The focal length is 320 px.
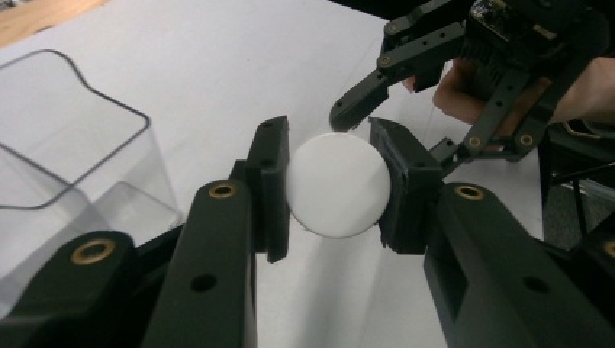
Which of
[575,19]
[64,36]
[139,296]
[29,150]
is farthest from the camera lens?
[64,36]

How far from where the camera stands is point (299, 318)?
0.601 feet

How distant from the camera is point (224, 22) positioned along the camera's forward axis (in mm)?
375

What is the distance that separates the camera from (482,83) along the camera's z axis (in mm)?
196

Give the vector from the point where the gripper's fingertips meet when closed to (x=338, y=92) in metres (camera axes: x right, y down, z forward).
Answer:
(0.027, -0.079, 0.214)

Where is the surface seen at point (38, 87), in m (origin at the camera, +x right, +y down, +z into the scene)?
(-0.128, -0.041, 0.148)

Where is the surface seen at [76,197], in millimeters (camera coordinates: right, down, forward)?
(-91, 9, 123)

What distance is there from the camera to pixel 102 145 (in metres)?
0.184

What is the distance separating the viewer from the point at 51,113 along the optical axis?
0.161 m

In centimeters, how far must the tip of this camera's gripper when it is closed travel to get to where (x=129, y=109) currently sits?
10.5

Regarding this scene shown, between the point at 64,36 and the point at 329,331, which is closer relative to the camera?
the point at 329,331

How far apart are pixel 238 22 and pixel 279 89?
5.24 inches

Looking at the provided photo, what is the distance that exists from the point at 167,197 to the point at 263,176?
5.22 inches

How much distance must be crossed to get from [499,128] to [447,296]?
12.1cm

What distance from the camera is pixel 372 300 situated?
7.67 inches

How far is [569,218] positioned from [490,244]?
1.283 m

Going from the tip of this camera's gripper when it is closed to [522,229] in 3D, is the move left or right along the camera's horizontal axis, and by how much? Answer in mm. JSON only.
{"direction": "right", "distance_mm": 41}

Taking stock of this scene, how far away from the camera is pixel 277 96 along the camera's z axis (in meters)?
0.303

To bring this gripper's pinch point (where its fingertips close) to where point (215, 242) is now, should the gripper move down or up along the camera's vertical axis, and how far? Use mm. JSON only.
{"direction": "down", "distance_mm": 18}

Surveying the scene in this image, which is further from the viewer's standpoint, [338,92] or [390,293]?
[338,92]

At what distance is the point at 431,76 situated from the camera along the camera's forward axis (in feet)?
0.688

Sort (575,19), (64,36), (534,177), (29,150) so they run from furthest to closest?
(64,36)
(534,177)
(29,150)
(575,19)

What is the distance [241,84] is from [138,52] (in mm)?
112

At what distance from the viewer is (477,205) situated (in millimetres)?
75

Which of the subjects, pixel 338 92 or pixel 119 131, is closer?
pixel 119 131

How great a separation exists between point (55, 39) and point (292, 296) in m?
0.339

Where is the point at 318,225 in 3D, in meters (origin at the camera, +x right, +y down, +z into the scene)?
(0.003, 0.015, 0.093)
